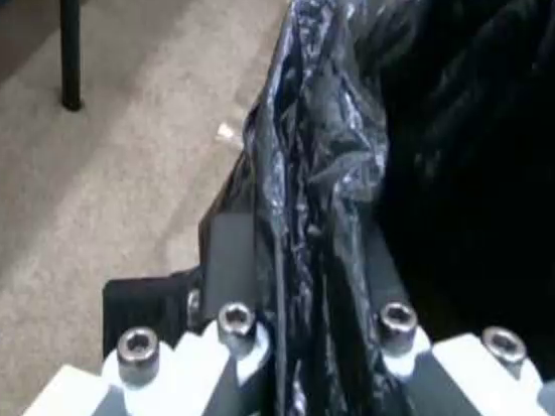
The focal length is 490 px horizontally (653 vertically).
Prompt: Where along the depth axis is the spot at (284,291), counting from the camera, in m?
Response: 0.098 m

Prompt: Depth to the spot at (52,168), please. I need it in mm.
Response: 589 mm

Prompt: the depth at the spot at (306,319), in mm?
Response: 100 mm

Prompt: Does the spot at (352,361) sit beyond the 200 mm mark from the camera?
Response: No

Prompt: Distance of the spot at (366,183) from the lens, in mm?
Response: 106 mm

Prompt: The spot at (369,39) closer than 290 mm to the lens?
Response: Yes

